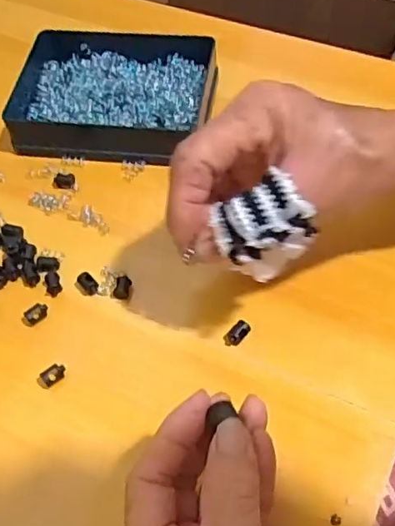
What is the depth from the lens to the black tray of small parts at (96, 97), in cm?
41.0
